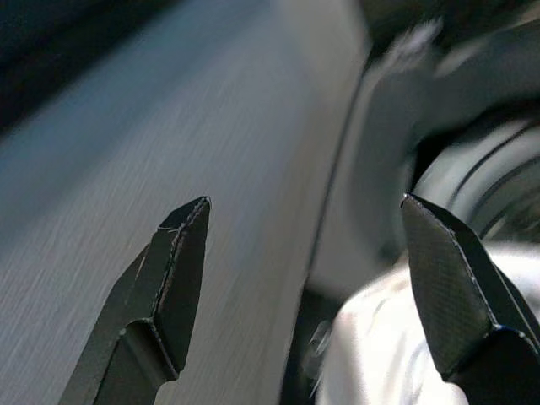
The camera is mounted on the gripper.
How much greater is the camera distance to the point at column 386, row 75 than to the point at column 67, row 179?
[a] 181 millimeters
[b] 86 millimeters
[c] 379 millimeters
[b] 86 millimeters

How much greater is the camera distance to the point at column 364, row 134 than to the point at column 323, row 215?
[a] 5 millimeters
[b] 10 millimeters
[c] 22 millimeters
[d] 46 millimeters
[d] 46 millimeters

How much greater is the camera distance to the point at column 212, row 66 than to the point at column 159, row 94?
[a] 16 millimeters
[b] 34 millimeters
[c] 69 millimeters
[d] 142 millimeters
[c] 69 millimeters

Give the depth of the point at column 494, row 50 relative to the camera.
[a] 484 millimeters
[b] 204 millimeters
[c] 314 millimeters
[c] 314 millimeters

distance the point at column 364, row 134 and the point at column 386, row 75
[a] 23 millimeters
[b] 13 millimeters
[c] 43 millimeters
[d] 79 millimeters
[d] 79 millimeters

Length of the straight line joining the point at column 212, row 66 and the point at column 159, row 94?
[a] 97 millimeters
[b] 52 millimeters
[a] 97 millimeters

